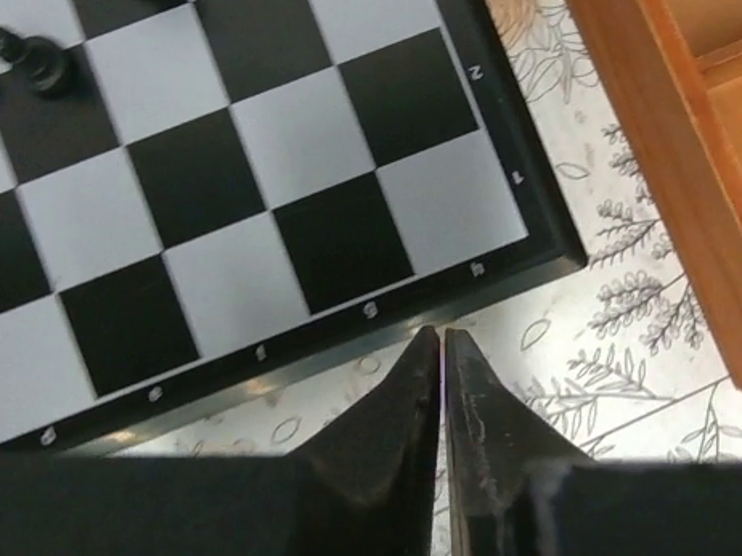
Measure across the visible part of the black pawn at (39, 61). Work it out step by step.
True size ~ 2.2 cm
Endpoints: (2, 27), (68, 89)
Size in the image = sqrt((68 - 2)**2 + (89 - 27)**2) = 91 px
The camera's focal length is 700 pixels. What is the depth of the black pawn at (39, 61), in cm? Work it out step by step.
Distance = focal length * true size / size in the image = 700 * 2.2 / 91 = 16.9 cm
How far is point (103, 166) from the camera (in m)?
0.19
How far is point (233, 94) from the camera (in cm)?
19.5
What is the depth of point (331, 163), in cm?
19.5
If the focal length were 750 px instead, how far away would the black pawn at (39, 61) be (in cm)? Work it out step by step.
Distance = focal length * true size / size in the image = 750 * 2.2 / 91 = 18.1 cm
